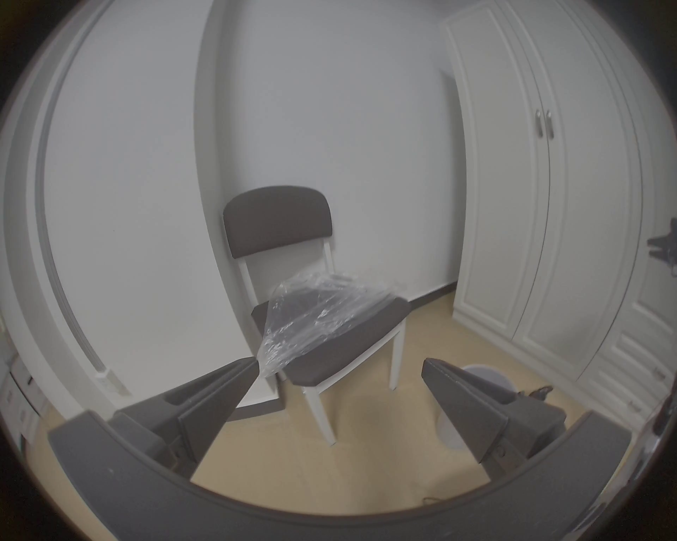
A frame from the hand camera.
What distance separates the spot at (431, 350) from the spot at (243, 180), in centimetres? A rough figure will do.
about 113 cm
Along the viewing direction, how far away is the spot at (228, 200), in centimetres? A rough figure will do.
about 58 cm
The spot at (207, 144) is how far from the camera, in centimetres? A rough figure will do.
about 38 cm
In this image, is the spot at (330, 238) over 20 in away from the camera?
yes
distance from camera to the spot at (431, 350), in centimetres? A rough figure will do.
about 82 cm
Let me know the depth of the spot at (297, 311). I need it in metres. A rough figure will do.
about 0.42 m
